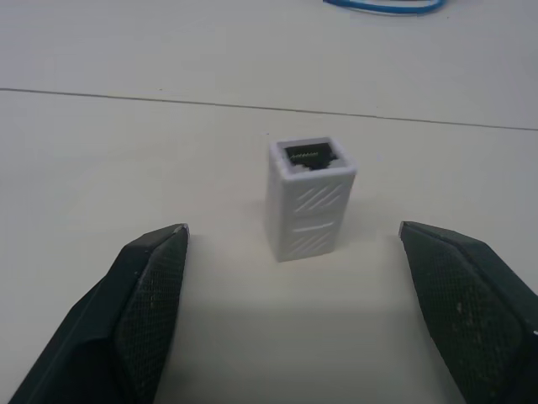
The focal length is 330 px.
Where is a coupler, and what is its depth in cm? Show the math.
Position in the image: (308, 198)
Opposite edges: (266, 199), (348, 199)
Size in the image = 348 - 266 = 82 px
Real size ~ 2.2 cm
Distance from the camera = focal length * real size / size in the image = 330 * 2.2 / 82 = 8.9 cm
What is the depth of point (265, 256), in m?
0.101
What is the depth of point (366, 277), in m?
0.098
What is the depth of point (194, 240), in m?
0.103
